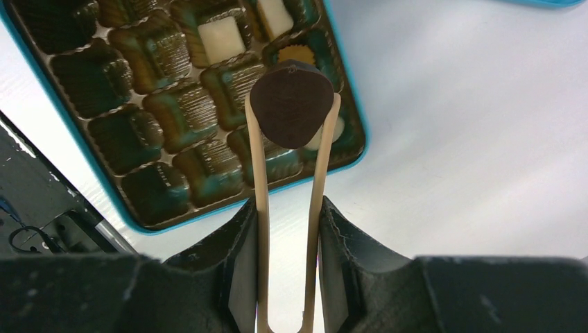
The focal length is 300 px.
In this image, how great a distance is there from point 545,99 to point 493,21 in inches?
3.03

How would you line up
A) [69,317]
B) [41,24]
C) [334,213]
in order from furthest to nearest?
[41,24], [334,213], [69,317]

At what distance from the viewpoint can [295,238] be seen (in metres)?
0.279

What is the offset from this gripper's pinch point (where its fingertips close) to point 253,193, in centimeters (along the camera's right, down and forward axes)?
(-3.1, 0.5, 10.1)

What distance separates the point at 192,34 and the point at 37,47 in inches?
3.62

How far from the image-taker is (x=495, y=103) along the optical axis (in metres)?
0.238

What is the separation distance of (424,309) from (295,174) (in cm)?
22.0

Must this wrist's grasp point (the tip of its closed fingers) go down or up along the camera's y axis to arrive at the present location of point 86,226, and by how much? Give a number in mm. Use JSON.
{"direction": "down", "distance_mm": 39}

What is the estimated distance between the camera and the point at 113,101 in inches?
7.82

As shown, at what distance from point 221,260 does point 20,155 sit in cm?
29.2

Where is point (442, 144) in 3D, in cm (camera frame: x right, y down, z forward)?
(12.5, -1.9, 24.9)

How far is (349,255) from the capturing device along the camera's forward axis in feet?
0.246

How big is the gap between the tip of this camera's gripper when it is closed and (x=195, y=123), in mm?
113

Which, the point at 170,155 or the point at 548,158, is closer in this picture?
the point at 170,155

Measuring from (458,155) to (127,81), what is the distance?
26.0 centimetres

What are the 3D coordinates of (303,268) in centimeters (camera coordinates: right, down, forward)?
(1.0, 9.8, 28.9)

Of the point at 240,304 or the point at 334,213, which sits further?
the point at 334,213

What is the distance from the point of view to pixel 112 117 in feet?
0.658

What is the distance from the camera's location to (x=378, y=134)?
24.8 cm

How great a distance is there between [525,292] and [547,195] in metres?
0.303

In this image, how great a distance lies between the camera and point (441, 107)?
0.240 meters

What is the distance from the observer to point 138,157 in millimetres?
214

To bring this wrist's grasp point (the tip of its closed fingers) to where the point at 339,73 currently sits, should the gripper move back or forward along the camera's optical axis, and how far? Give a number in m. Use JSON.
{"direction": "forward", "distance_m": 0.066}

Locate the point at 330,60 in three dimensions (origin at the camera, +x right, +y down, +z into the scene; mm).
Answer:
(27, -76, 213)

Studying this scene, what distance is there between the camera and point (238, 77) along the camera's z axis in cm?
21.5

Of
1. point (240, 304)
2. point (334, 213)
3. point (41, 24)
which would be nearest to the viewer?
point (240, 304)

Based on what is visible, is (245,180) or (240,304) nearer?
(240,304)
